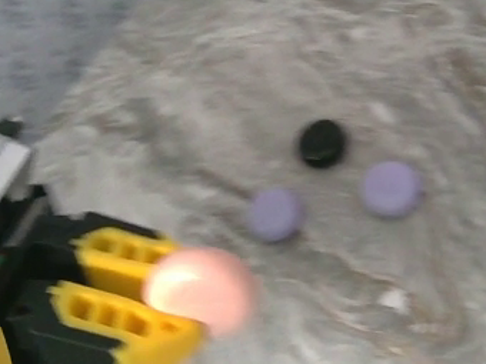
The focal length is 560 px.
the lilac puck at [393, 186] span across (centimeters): 5.0
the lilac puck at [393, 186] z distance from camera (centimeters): 46.1
